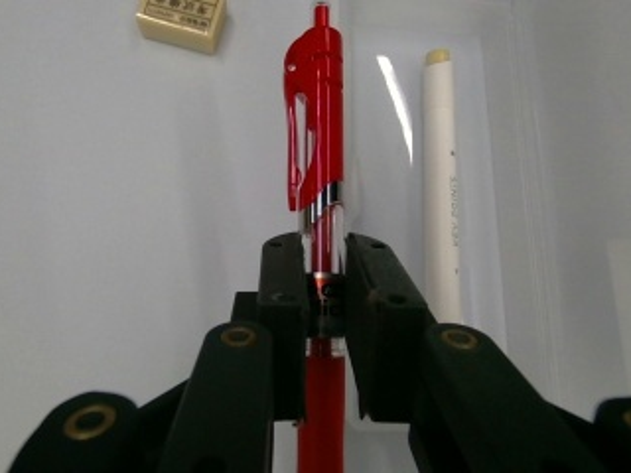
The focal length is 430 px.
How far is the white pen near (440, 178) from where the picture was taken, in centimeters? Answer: I'd estimate 17.1 centimeters.
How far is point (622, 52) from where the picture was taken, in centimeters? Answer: I'd estimate 21.5 centimeters.
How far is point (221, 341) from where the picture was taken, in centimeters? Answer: I'd estimate 6.4 centimeters.
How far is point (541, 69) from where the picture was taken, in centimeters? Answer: I'd estimate 20.6 centimeters.
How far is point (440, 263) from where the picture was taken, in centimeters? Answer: I'd estimate 16.4 centimeters.
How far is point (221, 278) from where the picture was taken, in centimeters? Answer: I'd estimate 16.1 centimeters.
